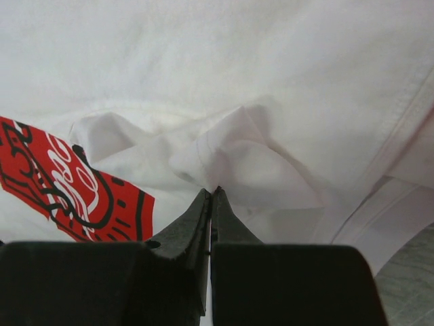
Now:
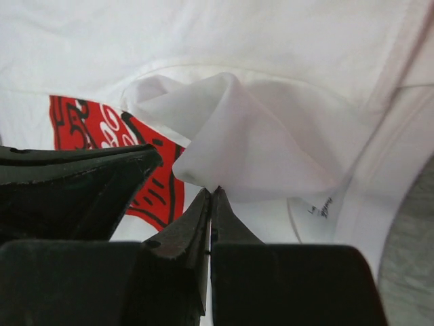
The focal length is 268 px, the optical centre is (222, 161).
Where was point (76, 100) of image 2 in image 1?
[15, 122]
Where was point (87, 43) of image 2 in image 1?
[20, 60]
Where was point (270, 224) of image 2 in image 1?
hidden
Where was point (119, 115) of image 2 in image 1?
[70, 147]
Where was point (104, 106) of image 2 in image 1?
[50, 135]
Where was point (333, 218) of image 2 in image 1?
hidden
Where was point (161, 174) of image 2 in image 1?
[125, 214]
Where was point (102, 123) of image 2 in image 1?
[49, 151]
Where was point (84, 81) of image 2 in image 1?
[21, 103]
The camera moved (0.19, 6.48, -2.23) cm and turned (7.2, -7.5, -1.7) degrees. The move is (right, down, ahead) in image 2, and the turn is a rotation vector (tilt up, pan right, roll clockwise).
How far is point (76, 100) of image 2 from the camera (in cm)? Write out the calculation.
Match in image 1: (15, 122)
Lens distortion: small
With the camera's turn undone = (15, 122) rotated by (-7.2, 7.5, 1.7) degrees = (69, 153)
Parallax in y = 153 - 100 = 53 px
Pixels from centre = 153 - 161 = -8 px
Depth = (focal length * move down - pixels from centre * move ahead) / parallax = (268 * 6.48 - (-8) * (-2.23)) / 53 = (1736.64 - 17.84) / 53 = 1718.8 / 53 = 32.4 cm
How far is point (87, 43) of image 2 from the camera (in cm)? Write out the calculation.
Match in image 1: (20, 60)
Lens distortion: small
With the camera's turn undone = (20, 60) rotated by (-7.2, 7.5, 1.7) degrees = (79, 99)
Parallax in y = 99 - 43 = 56 px
Pixels from centre = 99 - 161 = -62 px
Depth = (focal length * move down - pixels from centre * move ahead) / parallax = (268 * 6.48 - (-62) * (-2.23)) / 56 = (1736.64 - 138.26) / 56 = 1598.38 / 56 = 28.5 cm
